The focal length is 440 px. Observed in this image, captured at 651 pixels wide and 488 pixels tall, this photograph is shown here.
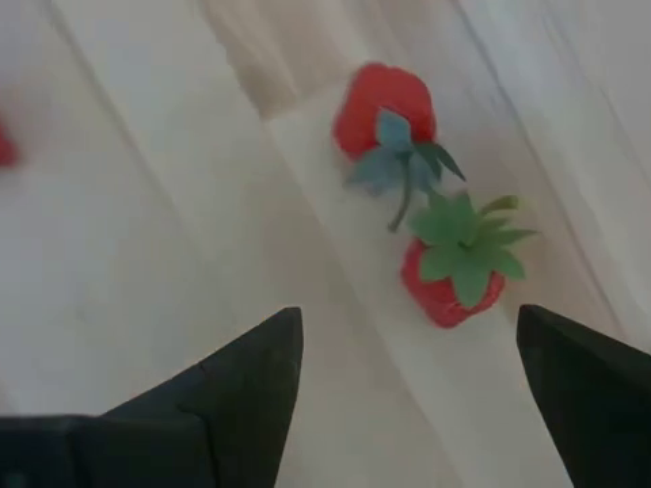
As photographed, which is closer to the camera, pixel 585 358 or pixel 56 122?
pixel 585 358

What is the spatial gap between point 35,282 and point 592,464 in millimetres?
184

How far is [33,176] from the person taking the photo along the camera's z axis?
0.168 m

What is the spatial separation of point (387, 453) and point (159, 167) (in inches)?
5.26

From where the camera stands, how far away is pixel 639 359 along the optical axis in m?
0.069

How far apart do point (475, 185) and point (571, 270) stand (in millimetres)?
46

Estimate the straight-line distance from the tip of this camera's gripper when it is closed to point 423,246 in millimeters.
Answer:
33

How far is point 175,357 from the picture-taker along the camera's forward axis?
169mm

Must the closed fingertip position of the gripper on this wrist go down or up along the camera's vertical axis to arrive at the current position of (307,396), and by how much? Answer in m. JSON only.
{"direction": "down", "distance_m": 0.037}

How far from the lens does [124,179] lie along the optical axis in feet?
0.538

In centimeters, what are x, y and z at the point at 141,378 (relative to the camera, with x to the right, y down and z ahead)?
(-6.8, 5.0, 17.1)

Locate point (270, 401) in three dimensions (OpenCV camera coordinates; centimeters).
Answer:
(-1.0, 2.9, 8.3)

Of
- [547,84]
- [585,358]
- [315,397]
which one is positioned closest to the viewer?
[585,358]

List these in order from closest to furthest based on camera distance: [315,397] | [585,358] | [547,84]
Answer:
[585,358] < [547,84] < [315,397]

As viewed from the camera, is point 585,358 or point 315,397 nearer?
point 585,358

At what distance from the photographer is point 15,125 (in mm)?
167

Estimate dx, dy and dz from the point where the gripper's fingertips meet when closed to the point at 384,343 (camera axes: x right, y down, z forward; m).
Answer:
(0.000, 0.017, 0.052)

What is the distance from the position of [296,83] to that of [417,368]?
11.0 centimetres

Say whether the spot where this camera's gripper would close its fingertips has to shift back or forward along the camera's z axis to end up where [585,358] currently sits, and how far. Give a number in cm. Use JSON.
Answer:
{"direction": "back", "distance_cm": 3.5}

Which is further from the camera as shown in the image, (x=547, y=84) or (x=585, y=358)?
(x=547, y=84)

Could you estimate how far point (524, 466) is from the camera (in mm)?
157

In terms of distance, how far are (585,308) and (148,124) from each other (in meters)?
0.168

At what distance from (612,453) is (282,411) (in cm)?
5.9

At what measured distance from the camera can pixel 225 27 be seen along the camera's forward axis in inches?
6.08

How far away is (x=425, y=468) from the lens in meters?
0.162

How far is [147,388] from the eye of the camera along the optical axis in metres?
0.171

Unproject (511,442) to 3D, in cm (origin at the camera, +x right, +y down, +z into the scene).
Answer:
(7.0, 7.4, 15.7)
